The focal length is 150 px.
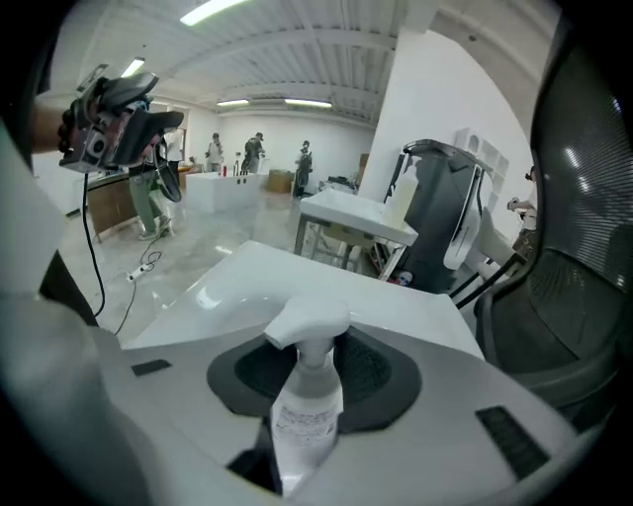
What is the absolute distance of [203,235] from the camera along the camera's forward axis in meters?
1.715

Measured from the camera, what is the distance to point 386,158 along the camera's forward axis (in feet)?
3.719

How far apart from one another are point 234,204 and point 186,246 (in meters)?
1.472

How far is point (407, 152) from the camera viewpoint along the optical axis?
0.996 meters

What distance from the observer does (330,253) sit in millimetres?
1378

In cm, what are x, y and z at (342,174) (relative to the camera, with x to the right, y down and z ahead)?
(80.4, -224.9, 425.6)

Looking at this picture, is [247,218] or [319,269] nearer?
[319,269]

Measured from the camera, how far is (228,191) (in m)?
2.407

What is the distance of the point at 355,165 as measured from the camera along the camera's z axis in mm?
4062

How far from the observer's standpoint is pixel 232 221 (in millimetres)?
2209

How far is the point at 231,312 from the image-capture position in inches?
5.74

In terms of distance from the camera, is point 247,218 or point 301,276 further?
point 247,218

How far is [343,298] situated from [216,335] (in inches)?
6.31

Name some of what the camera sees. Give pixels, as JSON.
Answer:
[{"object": "spray bottle", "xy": [306, 420]}]

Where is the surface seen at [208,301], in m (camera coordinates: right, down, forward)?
(-0.125, 0.062, 0.146)

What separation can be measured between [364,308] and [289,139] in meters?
5.300

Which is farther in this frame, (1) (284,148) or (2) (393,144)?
(1) (284,148)

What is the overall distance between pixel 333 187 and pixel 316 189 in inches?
129.57
